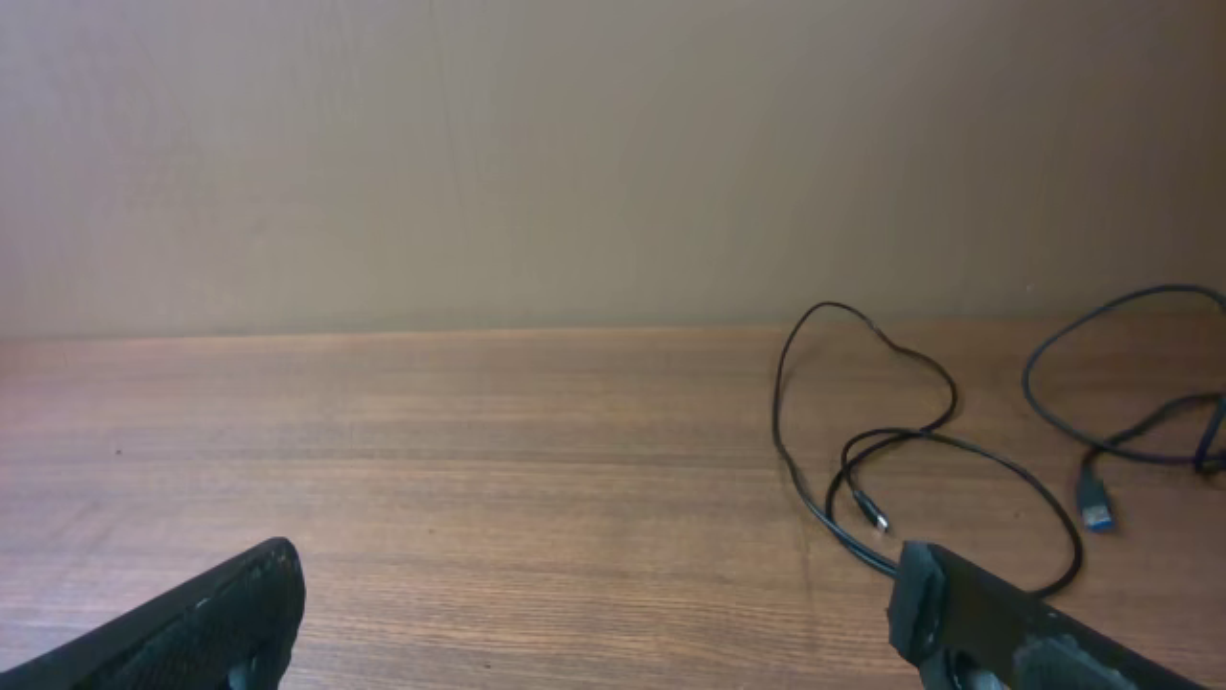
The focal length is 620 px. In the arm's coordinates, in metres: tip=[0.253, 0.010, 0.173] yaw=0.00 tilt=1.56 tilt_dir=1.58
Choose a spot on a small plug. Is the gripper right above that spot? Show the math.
Small plug: at (1092, 489)
Spot straight below the gripper: below the picture
Error right in the picture ≈ 0.272 m
Error up in the picture ≈ 0.224 m
Picture right, in the arm's axes = (cos(yaw), sin(yaw)) = (cos(0.00), sin(0.00)) = (1.000, 0.000)
Picture up, in the arm's axes = (-sin(yaw), cos(yaw)) = (0.000, 1.000)
Move = error right × picture right + error up × picture up = 0.272 × (1.000, 0.000) + 0.224 × (0.000, 1.000) = (0.272, 0.224) m
New position = tip + move = (0.253, 0.010) + (0.272, 0.224) = (0.525, 0.234) m
Length of the move = √(0.272² + 0.224²) = 0.352 m
Lined up (within 0.02 m)? 0.352 ≥ 0.02, so no
